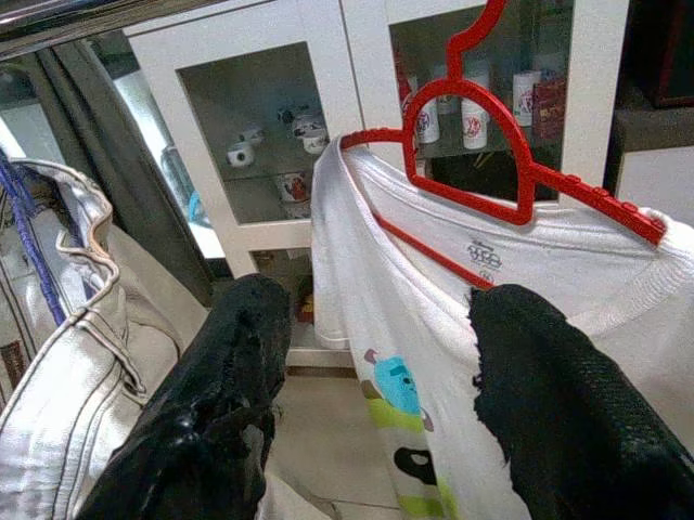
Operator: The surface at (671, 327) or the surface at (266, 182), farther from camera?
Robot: The surface at (266, 182) is more distant.
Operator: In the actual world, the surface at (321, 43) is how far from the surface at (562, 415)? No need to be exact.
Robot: 0.69 metres
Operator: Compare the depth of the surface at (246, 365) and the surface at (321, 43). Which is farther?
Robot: The surface at (321, 43) is the more distant one.
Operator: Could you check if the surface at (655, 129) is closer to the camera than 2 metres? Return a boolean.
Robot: true
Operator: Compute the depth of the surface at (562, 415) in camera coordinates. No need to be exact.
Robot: The surface at (562, 415) sits about 0.07 metres away.
